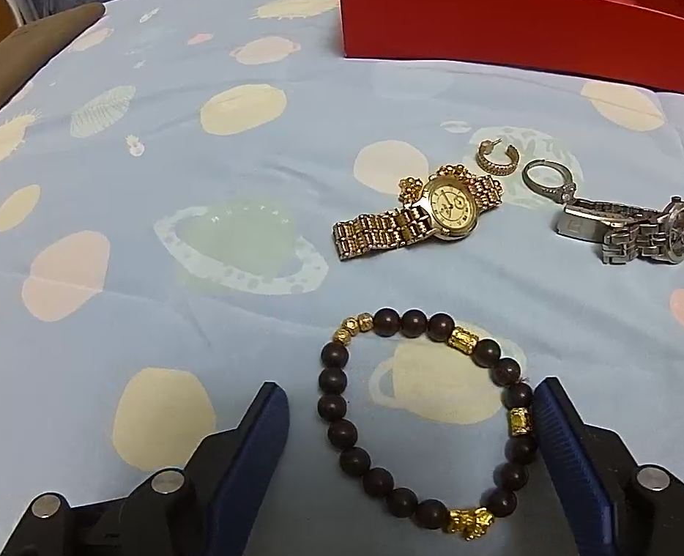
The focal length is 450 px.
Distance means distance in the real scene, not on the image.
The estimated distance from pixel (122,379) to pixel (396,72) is 19 cm.
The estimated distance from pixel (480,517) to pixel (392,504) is 2 cm.
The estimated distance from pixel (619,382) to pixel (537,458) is 4 cm.
